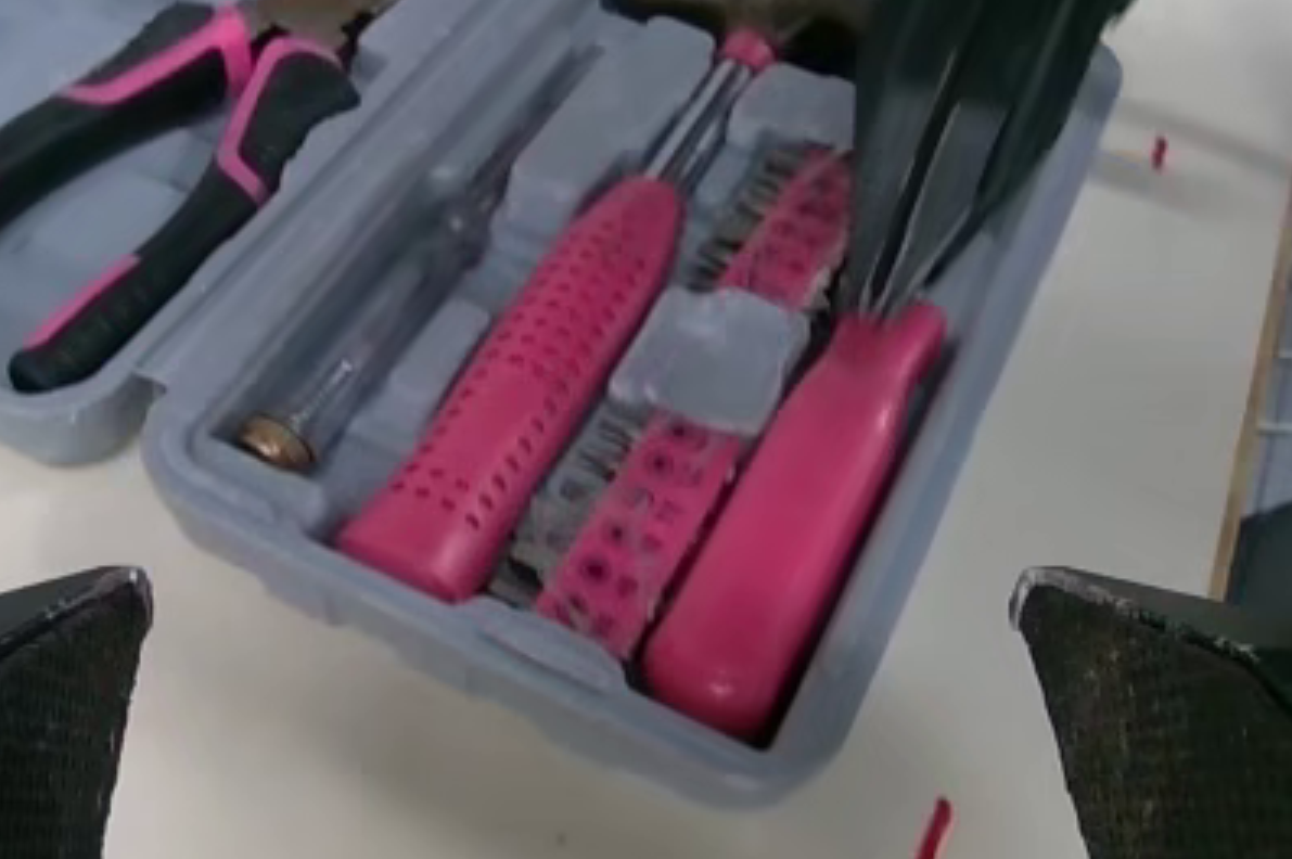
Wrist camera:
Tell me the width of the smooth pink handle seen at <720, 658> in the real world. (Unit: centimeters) about 2.2 cm
